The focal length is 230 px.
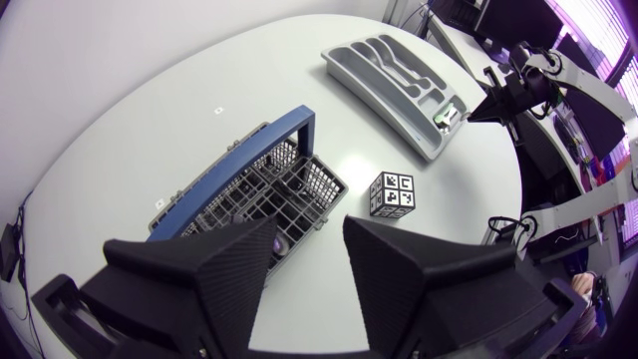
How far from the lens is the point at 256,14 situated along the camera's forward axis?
622 millimetres

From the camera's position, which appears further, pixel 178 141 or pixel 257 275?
pixel 178 141

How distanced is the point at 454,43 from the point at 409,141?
79.4 cm

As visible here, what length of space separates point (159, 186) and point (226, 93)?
0.26m

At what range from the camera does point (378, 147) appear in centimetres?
45.5

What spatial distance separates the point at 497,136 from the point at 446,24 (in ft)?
2.65

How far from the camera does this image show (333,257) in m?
0.34

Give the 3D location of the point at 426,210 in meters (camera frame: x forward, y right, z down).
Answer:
(0.397, 0.230, 0.095)

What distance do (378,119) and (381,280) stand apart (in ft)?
1.54

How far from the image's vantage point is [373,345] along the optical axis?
0.07m

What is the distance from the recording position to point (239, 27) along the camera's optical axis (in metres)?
0.62

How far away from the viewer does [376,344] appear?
0.202 feet

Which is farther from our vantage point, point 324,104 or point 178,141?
point 324,104

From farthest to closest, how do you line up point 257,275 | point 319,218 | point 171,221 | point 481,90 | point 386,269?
point 481,90
point 319,218
point 171,221
point 257,275
point 386,269

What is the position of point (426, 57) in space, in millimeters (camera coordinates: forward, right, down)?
(674, 420, -379)

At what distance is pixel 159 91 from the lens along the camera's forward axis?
477mm

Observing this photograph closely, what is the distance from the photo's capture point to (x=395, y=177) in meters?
0.36

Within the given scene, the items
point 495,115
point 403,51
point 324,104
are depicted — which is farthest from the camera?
point 403,51

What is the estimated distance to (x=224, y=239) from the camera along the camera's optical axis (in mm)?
62

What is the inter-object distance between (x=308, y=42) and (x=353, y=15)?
1.851 feet

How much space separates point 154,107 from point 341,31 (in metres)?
0.62

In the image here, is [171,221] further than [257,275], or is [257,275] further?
[171,221]

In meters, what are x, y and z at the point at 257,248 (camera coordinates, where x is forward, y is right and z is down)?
(0.082, -0.020, 0.034)
